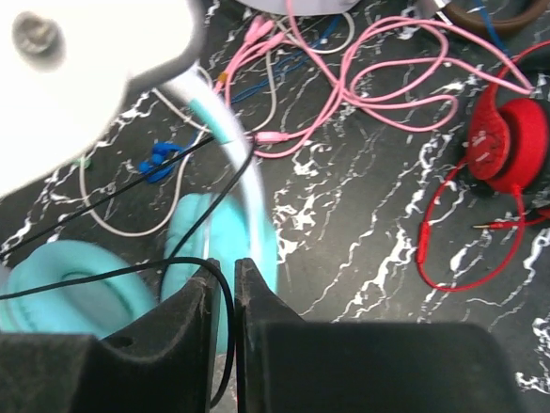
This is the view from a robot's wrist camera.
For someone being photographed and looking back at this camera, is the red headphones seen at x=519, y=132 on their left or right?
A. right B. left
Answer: B.
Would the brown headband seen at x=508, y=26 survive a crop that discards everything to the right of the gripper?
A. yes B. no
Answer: B.
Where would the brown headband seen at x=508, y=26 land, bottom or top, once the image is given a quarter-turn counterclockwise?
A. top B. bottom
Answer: A.
